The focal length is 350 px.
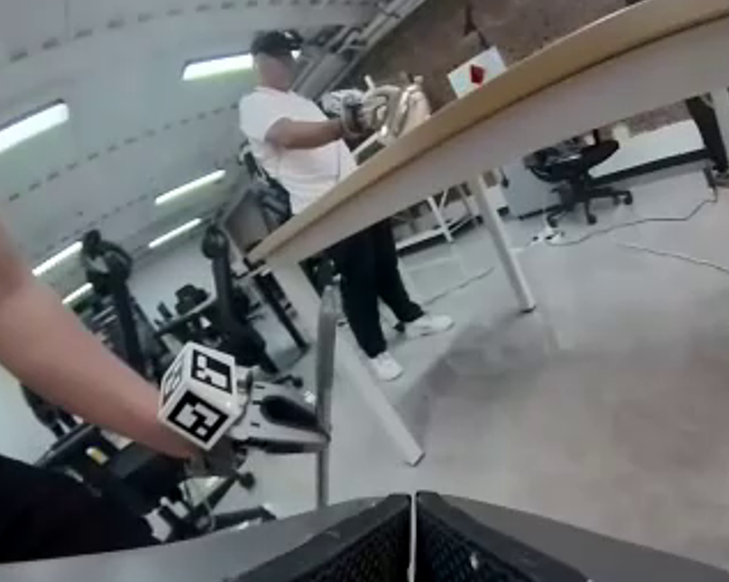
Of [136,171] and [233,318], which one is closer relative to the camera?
[233,318]

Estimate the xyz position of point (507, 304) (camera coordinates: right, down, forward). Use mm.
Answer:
(674, 58, 1564)

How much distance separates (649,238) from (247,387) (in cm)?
186.3

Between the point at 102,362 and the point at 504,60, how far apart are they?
3.17 metres

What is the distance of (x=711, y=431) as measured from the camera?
0.48 meters

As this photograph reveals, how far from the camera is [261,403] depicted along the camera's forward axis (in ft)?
1.33

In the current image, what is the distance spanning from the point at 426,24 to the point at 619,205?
2625mm

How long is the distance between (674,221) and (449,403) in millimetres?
1514

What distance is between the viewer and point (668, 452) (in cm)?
51.7

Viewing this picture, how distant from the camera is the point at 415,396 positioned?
1269mm

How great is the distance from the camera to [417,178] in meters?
0.38

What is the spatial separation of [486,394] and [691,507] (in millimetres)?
687

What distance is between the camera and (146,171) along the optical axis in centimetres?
425.7

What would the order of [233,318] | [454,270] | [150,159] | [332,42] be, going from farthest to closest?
[150,159] > [332,42] > [454,270] > [233,318]

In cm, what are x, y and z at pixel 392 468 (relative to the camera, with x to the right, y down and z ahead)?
(7.6, 53.6, 97.1)

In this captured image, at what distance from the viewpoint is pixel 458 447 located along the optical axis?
2.958ft

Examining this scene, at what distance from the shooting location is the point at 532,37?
2.56 m

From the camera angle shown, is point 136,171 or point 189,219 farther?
point 189,219

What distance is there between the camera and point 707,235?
1.10 metres

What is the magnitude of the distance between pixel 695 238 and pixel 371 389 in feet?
5.07

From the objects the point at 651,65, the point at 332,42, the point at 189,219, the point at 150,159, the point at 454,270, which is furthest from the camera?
the point at 189,219

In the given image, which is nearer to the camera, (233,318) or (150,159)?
(233,318)

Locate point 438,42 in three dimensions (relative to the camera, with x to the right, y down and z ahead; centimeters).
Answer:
(67.0, -250.8, 310.2)
